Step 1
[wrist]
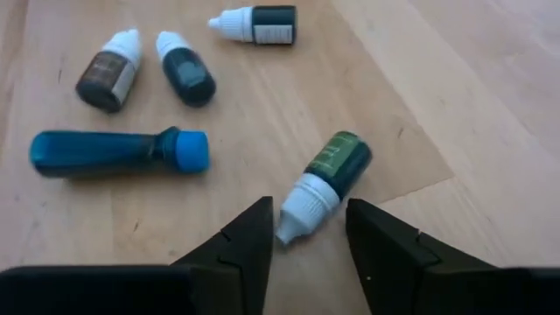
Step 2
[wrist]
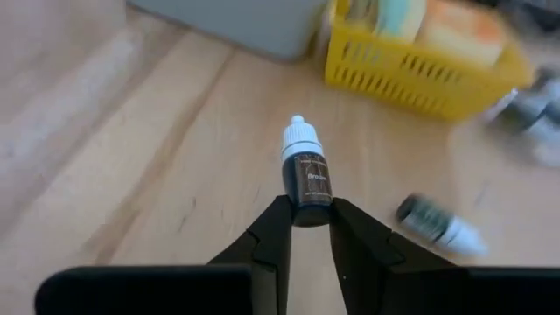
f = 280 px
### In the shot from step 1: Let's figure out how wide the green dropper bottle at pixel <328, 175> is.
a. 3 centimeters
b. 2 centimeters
b

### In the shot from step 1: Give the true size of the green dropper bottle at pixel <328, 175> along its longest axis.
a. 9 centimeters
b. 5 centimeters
b

